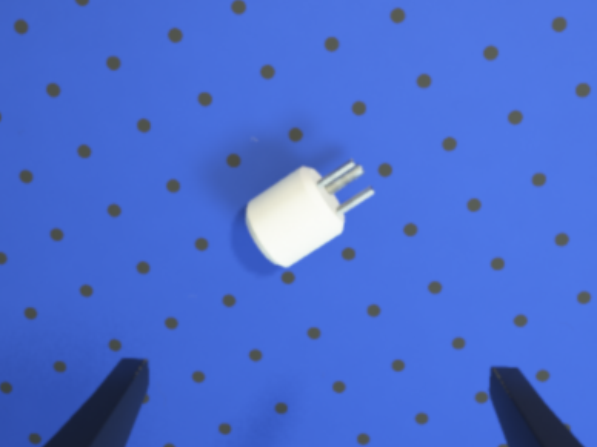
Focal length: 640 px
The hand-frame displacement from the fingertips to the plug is 0.01 metres to the left, 0.00 metres up and 0.10 metres forward.
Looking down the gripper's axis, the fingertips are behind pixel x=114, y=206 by 0.14 metres.
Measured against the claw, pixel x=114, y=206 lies left.
